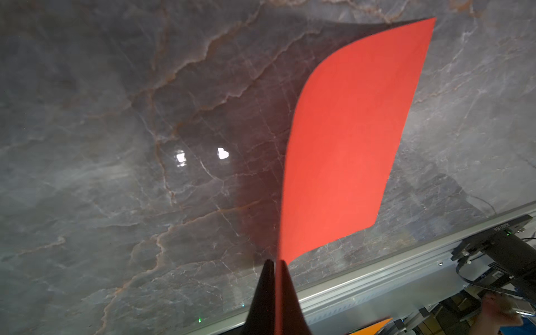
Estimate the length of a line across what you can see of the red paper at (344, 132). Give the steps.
Actual size ≈ 18.7 cm
Endpoints: (309, 250), (375, 34)
Apparent size = sqrt((375 - 309)^2 + (250 - 34)^2) = 226 px
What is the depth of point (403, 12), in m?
0.098
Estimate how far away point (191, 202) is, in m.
0.125
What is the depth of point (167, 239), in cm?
13.7
